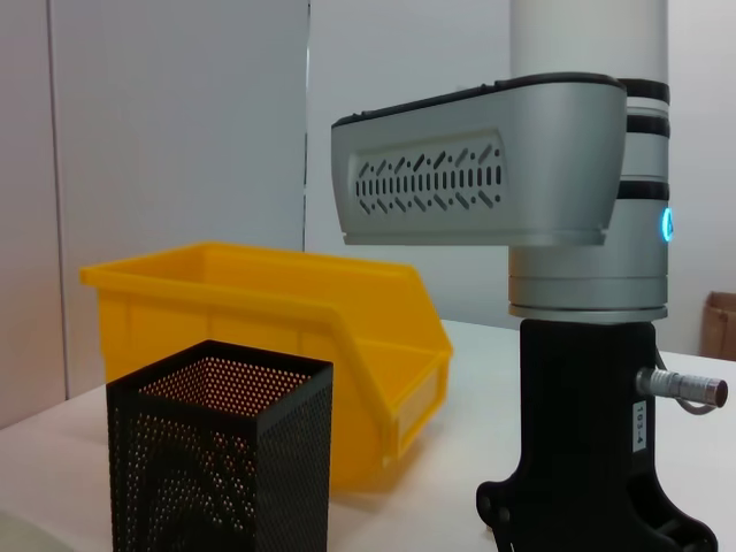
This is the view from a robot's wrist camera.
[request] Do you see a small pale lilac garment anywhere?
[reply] no
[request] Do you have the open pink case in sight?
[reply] no
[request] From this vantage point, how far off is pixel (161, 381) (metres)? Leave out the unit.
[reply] 0.32
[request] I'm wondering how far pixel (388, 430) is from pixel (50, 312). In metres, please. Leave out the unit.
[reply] 0.29
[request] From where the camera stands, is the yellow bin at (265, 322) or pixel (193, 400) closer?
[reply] pixel (193, 400)
